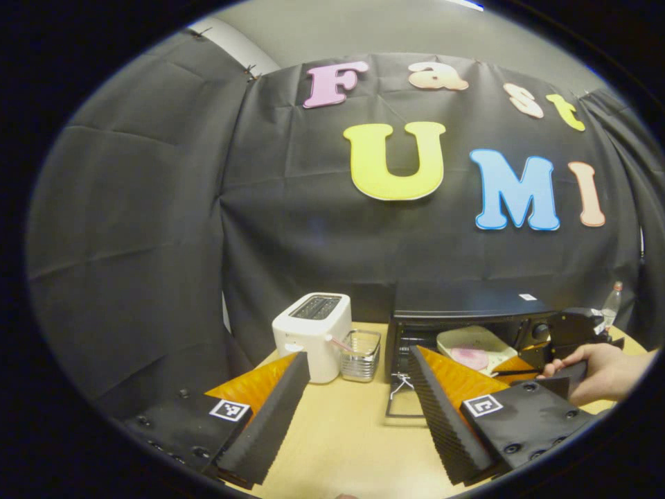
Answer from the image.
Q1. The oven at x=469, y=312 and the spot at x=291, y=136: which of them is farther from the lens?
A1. The spot at x=291, y=136

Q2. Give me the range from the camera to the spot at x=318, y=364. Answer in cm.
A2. 39.8 cm

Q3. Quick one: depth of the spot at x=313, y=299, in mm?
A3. 543 mm

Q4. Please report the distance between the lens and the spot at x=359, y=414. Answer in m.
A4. 0.305 m

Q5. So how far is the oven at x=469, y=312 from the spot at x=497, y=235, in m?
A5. 0.424 m

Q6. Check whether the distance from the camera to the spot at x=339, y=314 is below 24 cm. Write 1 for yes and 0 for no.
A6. 0

